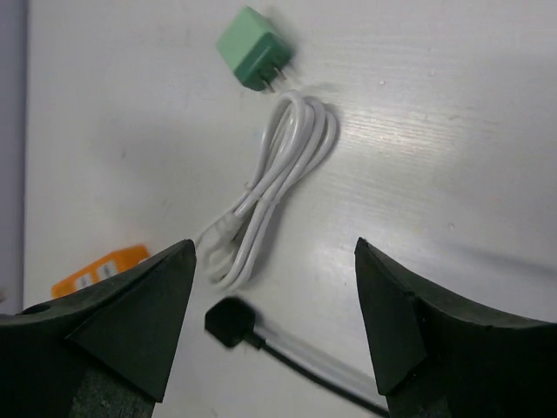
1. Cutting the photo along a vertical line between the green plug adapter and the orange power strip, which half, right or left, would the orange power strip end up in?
Left
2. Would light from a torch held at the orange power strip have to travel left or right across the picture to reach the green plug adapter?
Right
